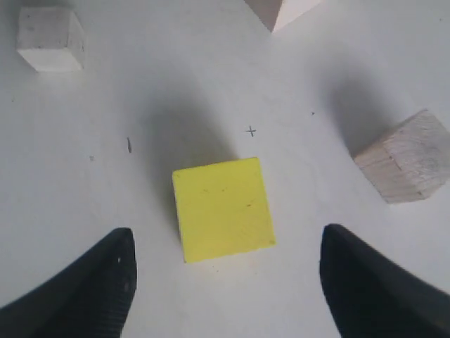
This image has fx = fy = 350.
### Which direction, right or left, gets the yellow cube at pixel column 222, row 205 over to the large pale wooden cube at pixel column 406, row 165?
Right

### Robot gripper fingers open to 89 mm: is the yellow cube at pixel column 222, row 205 too wide to fit between them? True or false?
False

